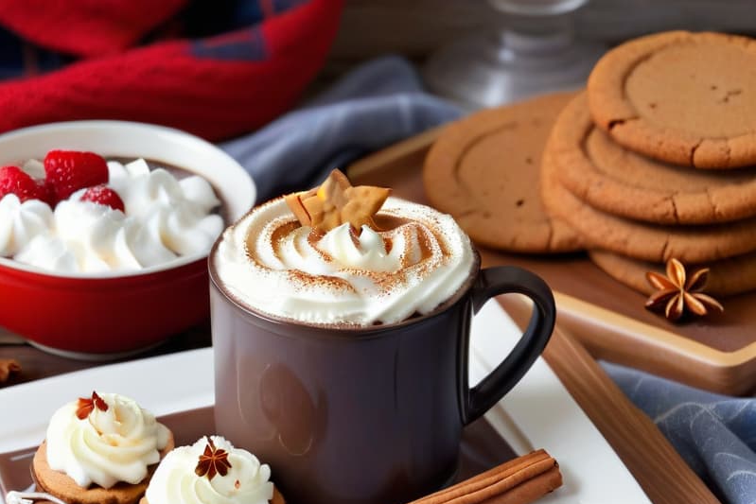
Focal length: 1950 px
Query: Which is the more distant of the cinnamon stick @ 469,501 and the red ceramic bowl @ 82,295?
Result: the red ceramic bowl
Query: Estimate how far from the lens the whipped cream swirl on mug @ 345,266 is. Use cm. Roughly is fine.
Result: roughly 64 cm
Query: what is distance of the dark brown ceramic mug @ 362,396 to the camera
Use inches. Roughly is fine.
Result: roughly 25 in
